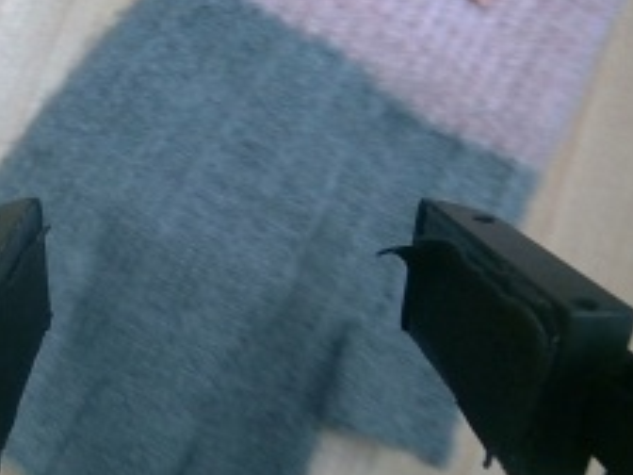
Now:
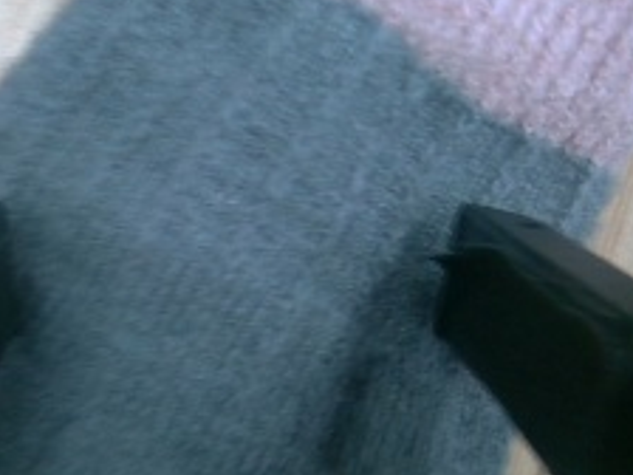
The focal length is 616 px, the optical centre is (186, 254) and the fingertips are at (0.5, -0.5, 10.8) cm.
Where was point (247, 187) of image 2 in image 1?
[244, 189]
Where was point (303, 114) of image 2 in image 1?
[286, 130]
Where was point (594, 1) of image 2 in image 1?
[512, 35]
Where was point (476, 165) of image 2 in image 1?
[425, 166]
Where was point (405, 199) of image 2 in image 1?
[370, 195]
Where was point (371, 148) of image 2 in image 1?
[341, 155]
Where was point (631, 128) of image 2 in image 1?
[546, 134]
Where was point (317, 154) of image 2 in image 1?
[299, 161]
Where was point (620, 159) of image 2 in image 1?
[539, 159]
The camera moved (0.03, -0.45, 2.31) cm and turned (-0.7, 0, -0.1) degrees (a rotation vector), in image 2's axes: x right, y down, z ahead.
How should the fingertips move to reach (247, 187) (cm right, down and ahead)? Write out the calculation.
Match in image 1: (244, 189)
Lens distortion: small
Without the rotation = (244, 189) rotated by (0.7, 0, 0.1) degrees = (244, 181)
Shift in y = 181 - 187 = -6 px, too small to triangulate
Depth ≈ 10.4 cm
Right of the camera = (x - centre x) · depth / focal length = (247 - 186) · 10.4 / 616 = 1.0 cm
Down from the camera = (y - centre y) · depth / focal length = (187 - 254) · 10.4 / 616 = -1.1 cm
From the fingertips = (right, down, depth) - fingertips = (1.0, -1.1, 10.4) - (0.5, -0.5, 10.8) = (0.5, -0.6, -0.4) cm
Would the fingertips close on that exact spot? yes
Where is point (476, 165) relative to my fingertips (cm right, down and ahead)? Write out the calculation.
Match in image 1: (425, 166)
Lens distortion: small
Without the rotation = (425, 166) rotated by (0.7, 0, 0.1) degrees = (426, 159)
Shift in x = 426 - 476 = -50 px
Pixels from centre = 426 - 186 = 240 px
Depth = (focal length · move right - pixels from centre · move ahead) / shift = (616 · 0.03 - 240 · 2.31) / (-50) = (18.48 - 554.4) / (-50) = -535.92 / (-50) = 10.7 cm
Right of the camera = (x - centre x) · depth / focal length = (476 - 186) · 10.7 / 616 = 5.0 cm
Down from the camera = (y - centre y) · depth / focal length = (165 - 254) · 10.7 / 616 = -1.5 cm
From the fingertips = (right, down, depth) - fingertips = (5.0, -1.5, 10.7) - (0.5, -0.5, 10.8) = (4.5, -1.0, -0.1) cm
Would the fingertips close on that exact spot? maybe
